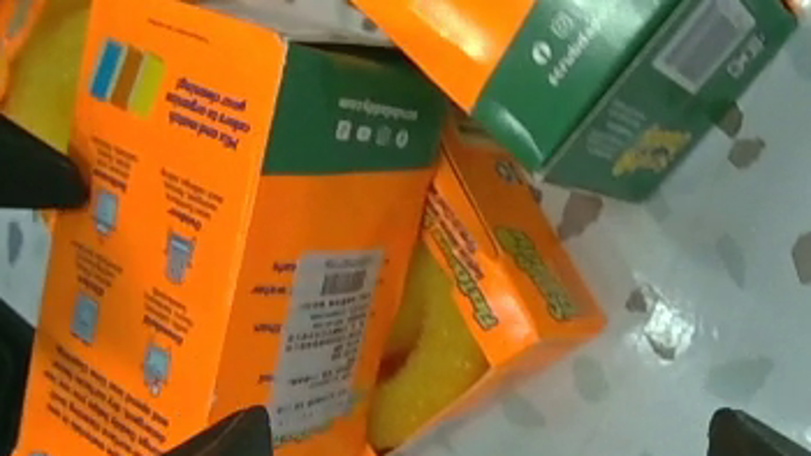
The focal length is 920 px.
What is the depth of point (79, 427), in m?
0.237
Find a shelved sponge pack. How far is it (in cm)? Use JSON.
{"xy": [253, 149], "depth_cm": 19.6}
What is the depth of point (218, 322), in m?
0.206
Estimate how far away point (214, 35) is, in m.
0.197
